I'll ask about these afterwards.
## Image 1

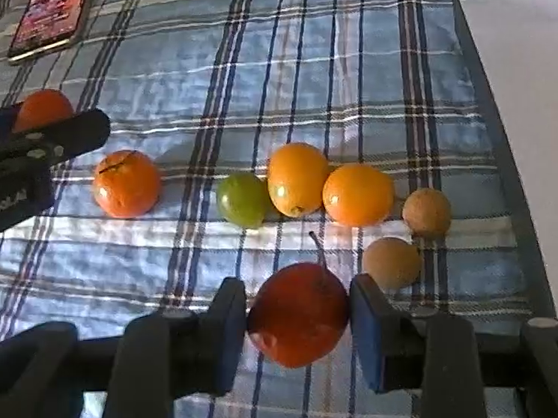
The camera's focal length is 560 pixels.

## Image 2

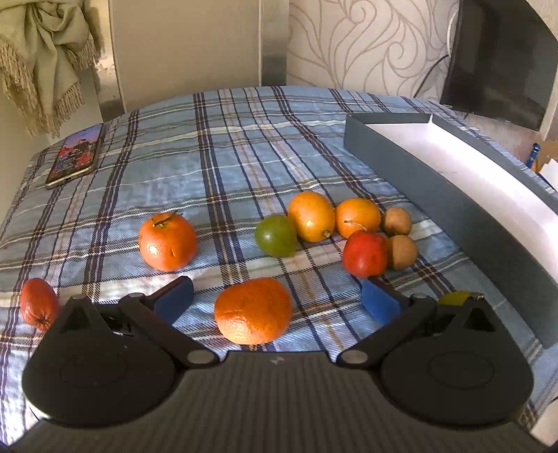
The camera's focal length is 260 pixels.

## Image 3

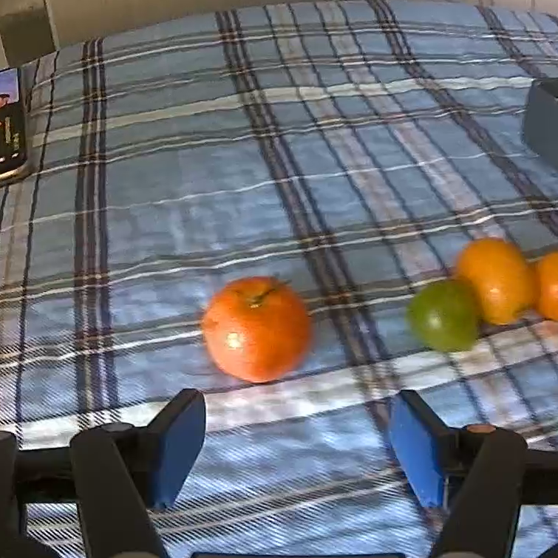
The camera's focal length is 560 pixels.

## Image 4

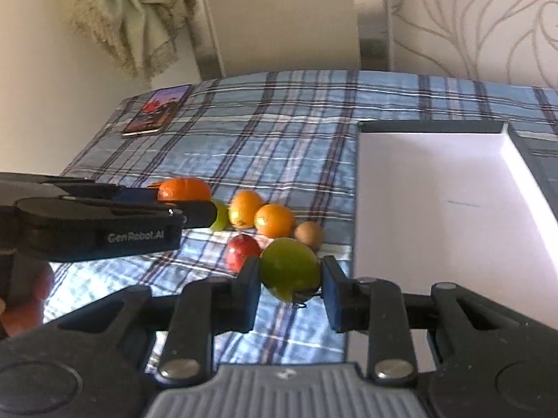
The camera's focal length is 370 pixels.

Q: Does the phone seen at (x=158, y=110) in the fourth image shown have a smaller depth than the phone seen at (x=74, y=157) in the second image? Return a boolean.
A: False
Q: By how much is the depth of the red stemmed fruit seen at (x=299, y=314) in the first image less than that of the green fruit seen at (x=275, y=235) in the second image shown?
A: 38 mm.
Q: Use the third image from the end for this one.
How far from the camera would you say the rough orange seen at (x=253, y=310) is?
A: ~115 mm.
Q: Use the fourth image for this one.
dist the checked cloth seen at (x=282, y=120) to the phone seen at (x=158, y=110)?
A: ~233 mm.
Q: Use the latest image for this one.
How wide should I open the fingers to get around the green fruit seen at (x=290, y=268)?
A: ~26 mm.
